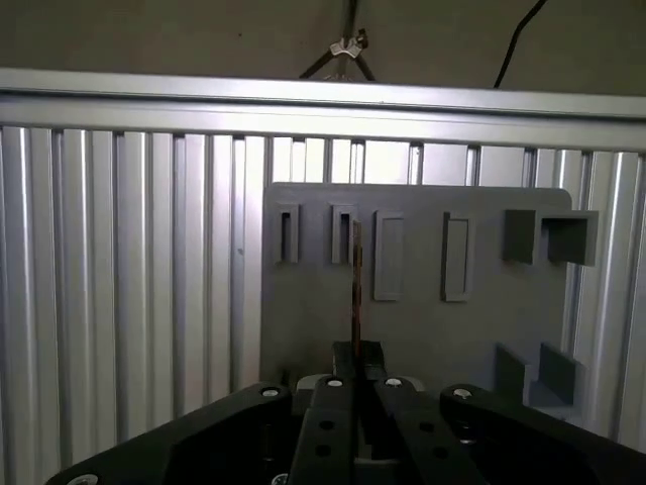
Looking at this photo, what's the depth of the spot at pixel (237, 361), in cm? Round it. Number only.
28
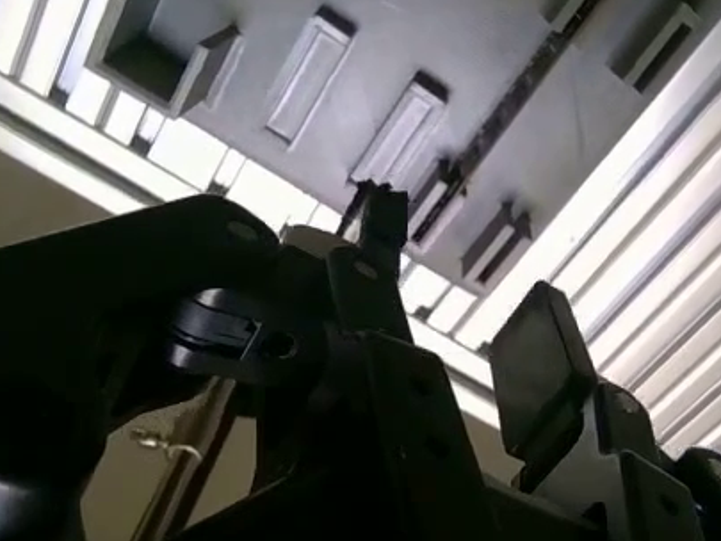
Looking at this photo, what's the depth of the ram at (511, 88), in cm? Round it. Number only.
30
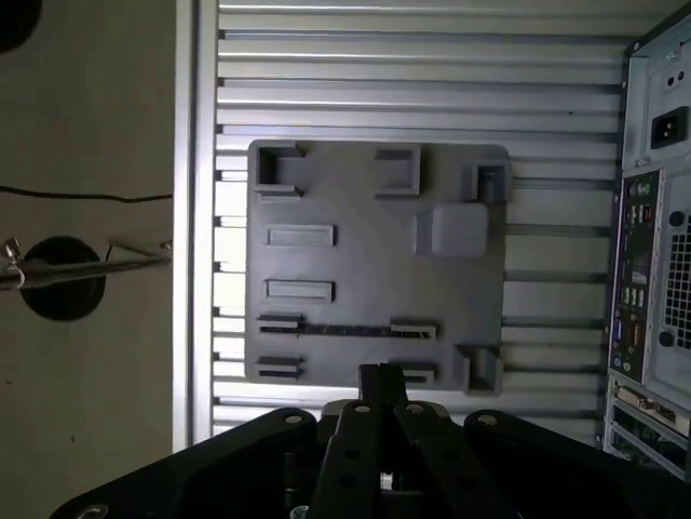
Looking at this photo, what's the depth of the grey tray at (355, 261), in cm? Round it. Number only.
36
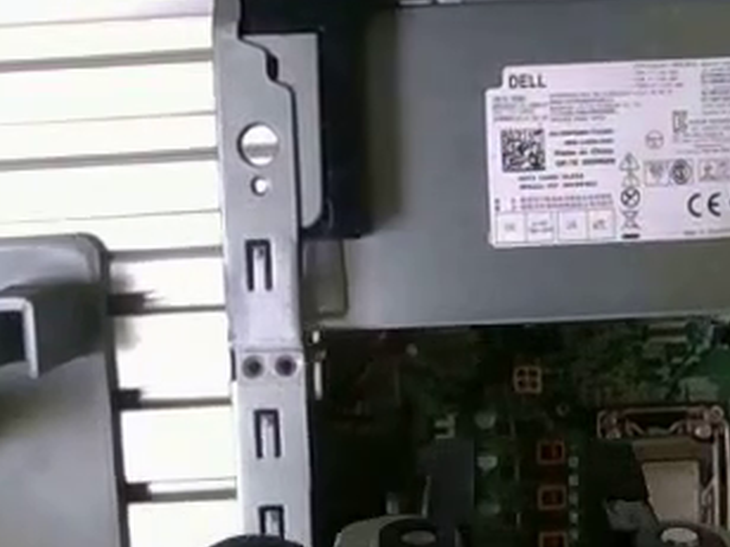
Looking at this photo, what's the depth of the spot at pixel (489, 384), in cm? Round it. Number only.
37
